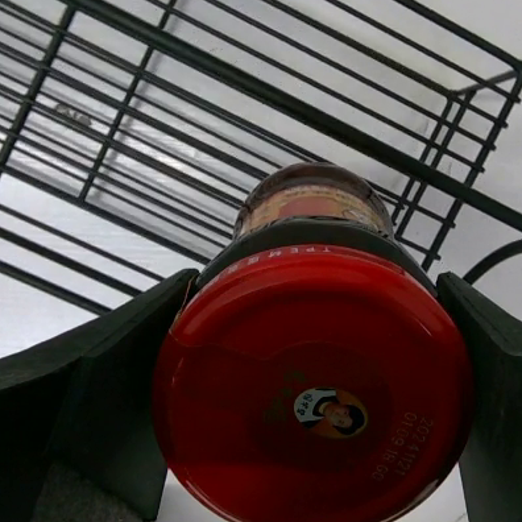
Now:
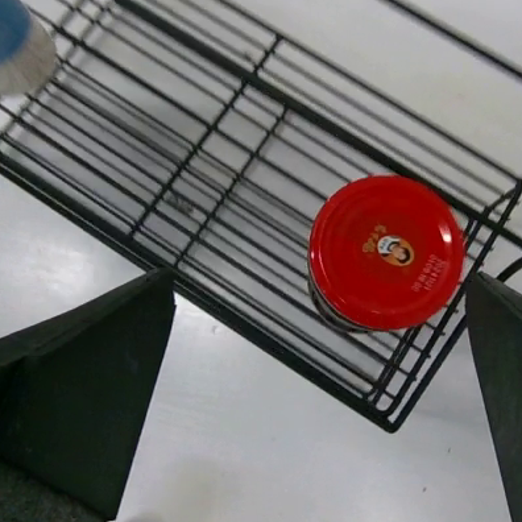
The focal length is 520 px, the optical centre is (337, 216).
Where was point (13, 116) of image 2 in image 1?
out of view
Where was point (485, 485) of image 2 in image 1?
hidden
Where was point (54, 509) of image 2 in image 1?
on the gripper
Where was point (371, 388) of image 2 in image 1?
hidden
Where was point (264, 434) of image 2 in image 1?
hidden
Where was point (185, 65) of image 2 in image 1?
out of view
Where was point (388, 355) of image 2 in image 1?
hidden
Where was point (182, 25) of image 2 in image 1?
out of view
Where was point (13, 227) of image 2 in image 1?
out of view
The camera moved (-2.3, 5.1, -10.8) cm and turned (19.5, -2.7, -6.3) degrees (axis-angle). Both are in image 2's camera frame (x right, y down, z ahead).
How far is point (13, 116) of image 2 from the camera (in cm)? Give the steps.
Same point in image 1: out of view, so can't triangulate
Estimated depth ≈ 50.2 cm
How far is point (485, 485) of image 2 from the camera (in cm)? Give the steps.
Same point in image 1: hidden, so can't triangulate
Estimated depth ≈ 45.4 cm
